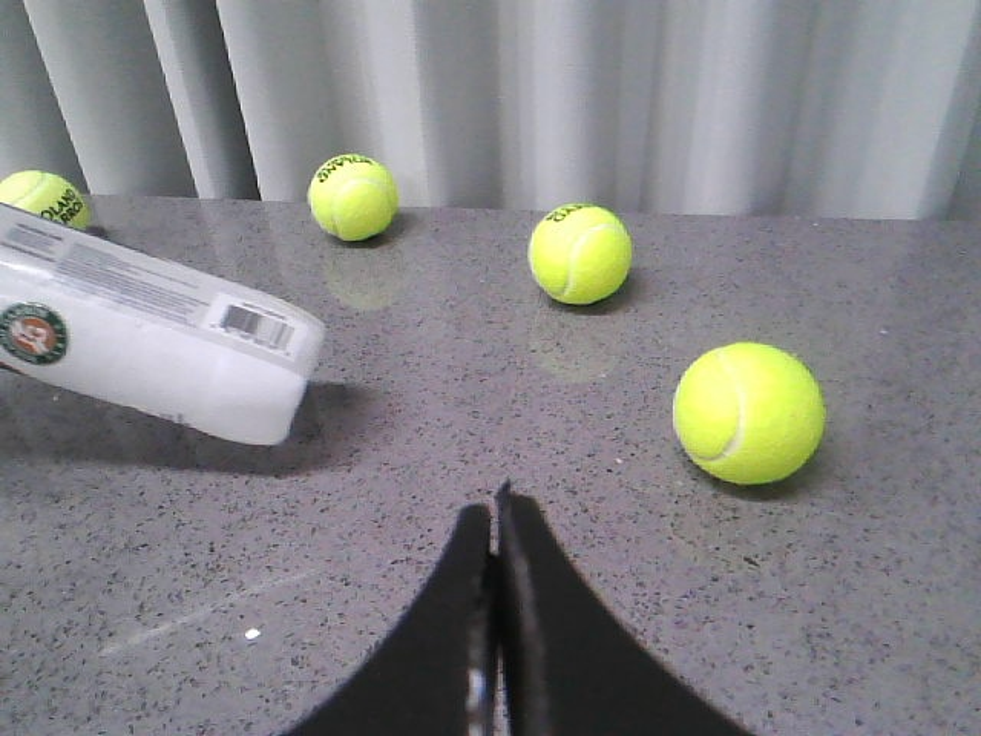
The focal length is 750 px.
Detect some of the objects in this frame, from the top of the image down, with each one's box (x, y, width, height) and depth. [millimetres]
- yellow tennis ball: [308, 153, 91, 88], 570 mm
- yellow tennis ball: [0, 170, 90, 60], 584 mm
- yellow tennis ball: [527, 204, 105, 101], 475 mm
- yellow tennis ball: [673, 342, 152, 143], 334 mm

